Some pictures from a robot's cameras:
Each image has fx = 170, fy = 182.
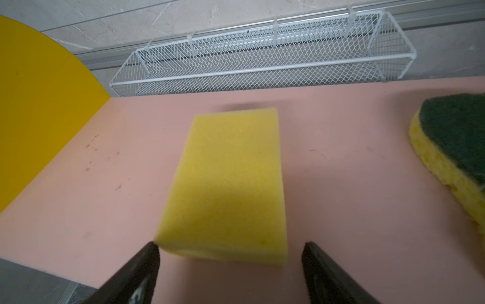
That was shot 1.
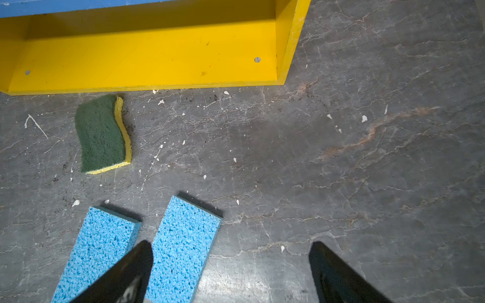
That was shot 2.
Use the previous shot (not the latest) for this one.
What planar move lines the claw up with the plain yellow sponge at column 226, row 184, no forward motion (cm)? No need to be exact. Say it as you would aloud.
Left by one centimetre, up by three centimetres.
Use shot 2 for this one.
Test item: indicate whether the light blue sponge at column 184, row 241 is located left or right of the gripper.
Left.
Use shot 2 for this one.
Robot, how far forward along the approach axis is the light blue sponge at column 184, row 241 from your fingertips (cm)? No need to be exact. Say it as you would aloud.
Nine centimetres.
